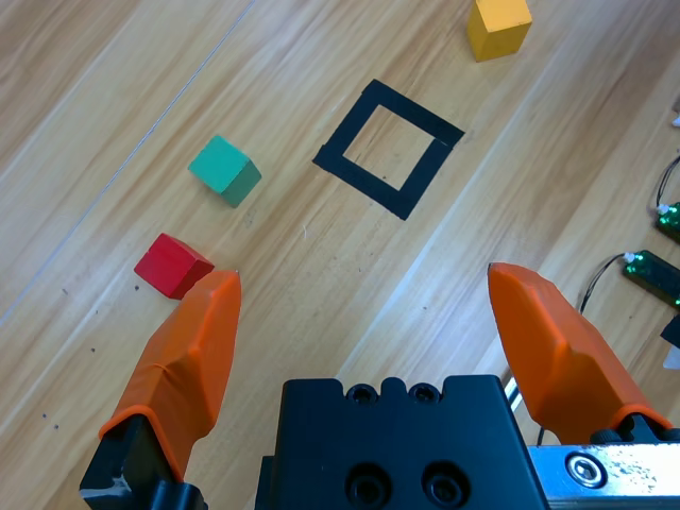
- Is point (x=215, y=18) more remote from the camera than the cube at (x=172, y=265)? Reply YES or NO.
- YES
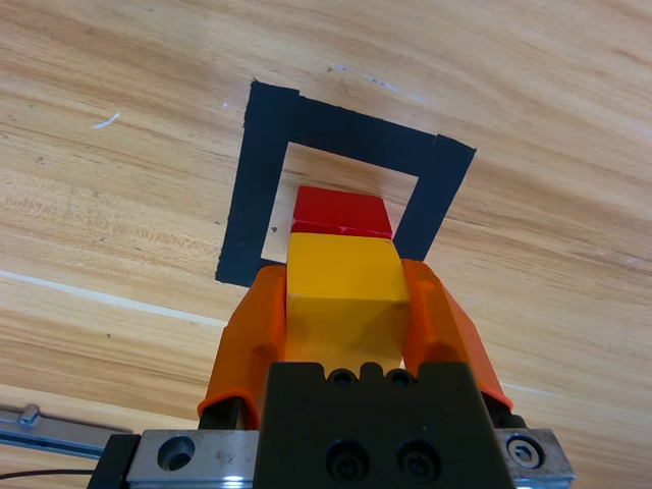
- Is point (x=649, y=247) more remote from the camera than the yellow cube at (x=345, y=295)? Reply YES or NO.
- YES
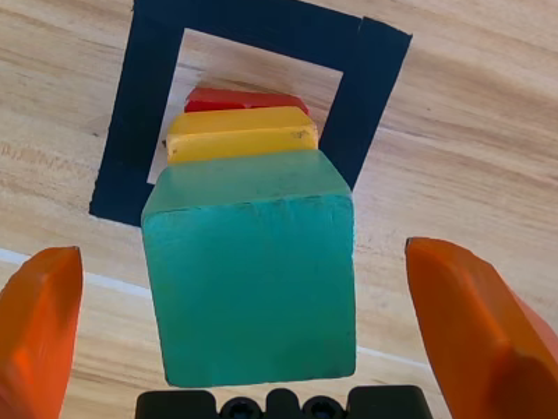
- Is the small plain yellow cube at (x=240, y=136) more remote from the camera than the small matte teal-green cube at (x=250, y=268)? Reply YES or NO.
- YES
